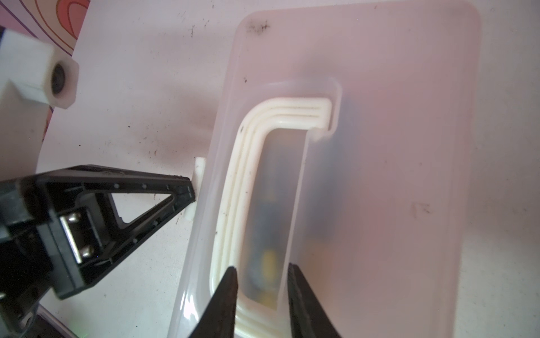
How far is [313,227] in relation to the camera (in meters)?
0.106

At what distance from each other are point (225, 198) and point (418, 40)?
0.134 m

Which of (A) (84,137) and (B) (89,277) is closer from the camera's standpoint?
(B) (89,277)

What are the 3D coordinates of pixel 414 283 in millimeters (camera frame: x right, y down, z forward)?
(72, 50, 88)

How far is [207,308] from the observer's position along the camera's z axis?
0.219 ft

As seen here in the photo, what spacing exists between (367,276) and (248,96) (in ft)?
0.377

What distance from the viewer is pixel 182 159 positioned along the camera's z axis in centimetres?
28.8

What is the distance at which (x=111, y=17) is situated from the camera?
0.393 meters

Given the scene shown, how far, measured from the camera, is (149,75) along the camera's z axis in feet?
1.101

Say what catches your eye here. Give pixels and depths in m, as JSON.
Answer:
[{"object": "handle", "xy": [251, 140], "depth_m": 0.118}]

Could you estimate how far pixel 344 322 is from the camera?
9.5 centimetres

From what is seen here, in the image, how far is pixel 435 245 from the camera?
0.087 meters

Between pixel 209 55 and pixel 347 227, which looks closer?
pixel 347 227

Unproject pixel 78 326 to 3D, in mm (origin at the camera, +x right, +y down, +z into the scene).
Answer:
(-290, 238, 301)

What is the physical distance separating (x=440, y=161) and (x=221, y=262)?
0.126 m

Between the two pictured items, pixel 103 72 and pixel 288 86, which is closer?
pixel 288 86

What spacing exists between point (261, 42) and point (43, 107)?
0.146 meters

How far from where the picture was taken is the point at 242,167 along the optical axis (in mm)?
116
